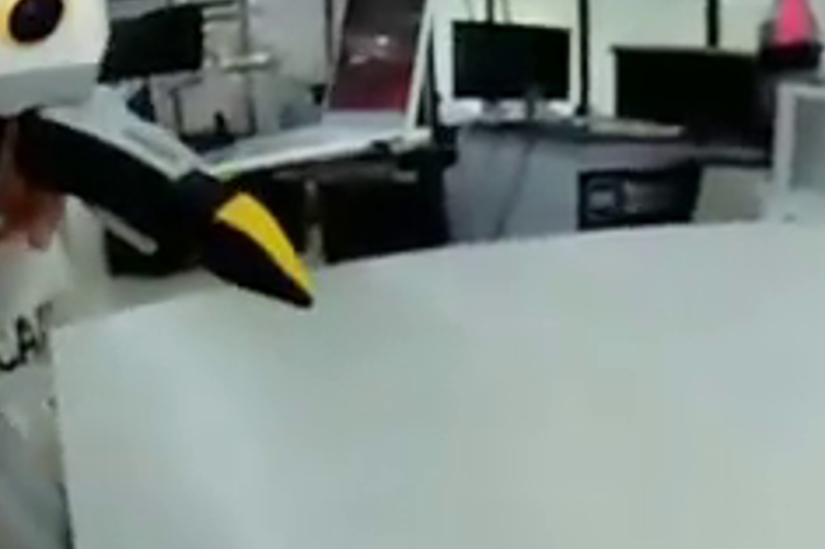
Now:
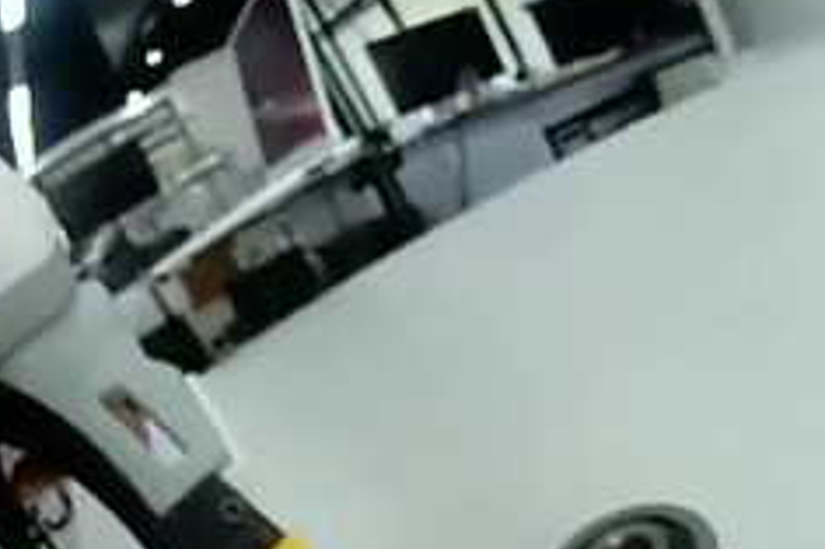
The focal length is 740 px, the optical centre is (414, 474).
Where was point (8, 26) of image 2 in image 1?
out of view
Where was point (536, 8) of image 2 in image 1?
[622, 54]
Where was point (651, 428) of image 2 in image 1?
[619, 546]
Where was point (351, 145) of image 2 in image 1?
[423, 134]
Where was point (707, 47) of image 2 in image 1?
[764, 165]
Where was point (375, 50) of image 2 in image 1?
[460, 27]
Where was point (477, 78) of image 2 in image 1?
[539, 95]
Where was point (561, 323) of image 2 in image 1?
[564, 407]
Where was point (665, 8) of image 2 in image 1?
[743, 111]
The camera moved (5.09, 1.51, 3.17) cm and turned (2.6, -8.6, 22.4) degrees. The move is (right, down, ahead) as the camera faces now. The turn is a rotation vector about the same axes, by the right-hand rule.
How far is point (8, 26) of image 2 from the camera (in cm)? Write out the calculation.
In image 1: out of view, so can't triangulate
Depth ~ 268.3 cm
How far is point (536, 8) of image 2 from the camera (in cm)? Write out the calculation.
In image 1: (622, 54)
Lens distortion: too large to triangulate
Depth ~ 281.8 cm
